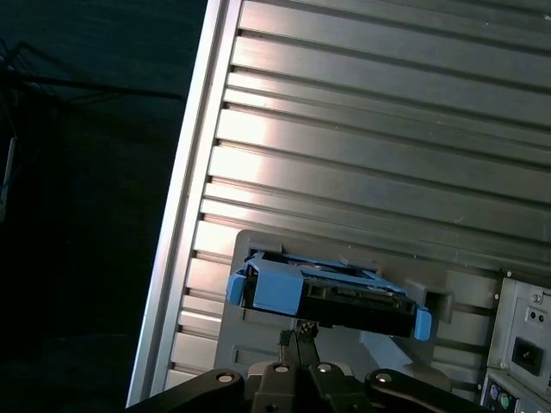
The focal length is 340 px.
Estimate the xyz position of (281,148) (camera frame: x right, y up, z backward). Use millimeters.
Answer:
(7, 64, -355)

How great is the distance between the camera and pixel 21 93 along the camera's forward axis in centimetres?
117.8

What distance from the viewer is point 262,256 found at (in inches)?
10.94

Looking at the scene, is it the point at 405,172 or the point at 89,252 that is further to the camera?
the point at 89,252

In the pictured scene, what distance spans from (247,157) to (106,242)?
0.993m

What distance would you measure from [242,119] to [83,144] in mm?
1036

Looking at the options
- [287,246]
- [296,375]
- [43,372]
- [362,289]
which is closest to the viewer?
[296,375]

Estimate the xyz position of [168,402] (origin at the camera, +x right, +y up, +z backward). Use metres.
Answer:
(-0.029, -0.052, -0.092)

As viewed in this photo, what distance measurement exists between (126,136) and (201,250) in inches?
38.05

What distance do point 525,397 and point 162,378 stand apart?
337 millimetres

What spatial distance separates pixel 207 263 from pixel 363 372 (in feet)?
0.638

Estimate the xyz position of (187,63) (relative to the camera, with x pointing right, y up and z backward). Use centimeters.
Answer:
(-30.5, 50.7, -116.9)

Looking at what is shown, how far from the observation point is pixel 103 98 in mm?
1172

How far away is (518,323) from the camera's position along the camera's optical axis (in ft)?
1.062

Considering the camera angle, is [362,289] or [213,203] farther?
[213,203]

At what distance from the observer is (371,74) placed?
35.4cm

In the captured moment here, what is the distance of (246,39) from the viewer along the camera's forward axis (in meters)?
0.357

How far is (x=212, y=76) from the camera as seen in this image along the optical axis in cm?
35.9

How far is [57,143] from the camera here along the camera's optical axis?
3.837 ft

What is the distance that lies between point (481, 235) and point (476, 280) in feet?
0.156

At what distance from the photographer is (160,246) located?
353 mm

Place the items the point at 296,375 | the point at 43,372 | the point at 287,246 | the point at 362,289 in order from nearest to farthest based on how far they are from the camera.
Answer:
the point at 296,375, the point at 362,289, the point at 287,246, the point at 43,372
